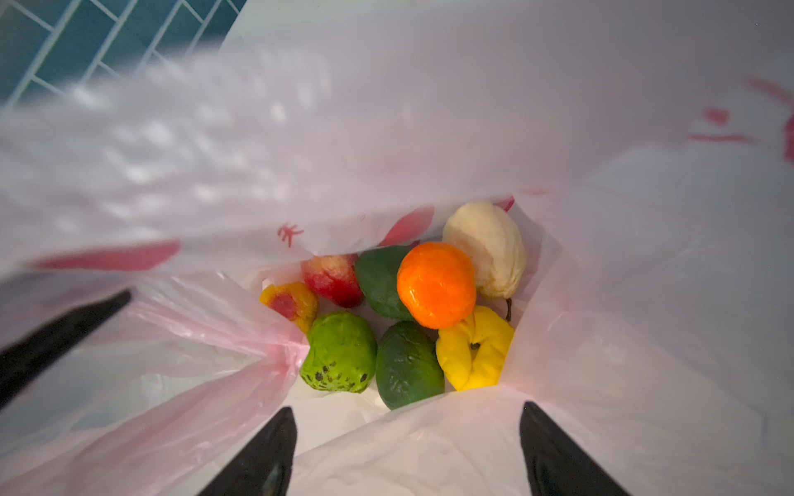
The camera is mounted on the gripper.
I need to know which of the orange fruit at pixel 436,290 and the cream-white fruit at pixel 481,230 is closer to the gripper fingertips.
The orange fruit.
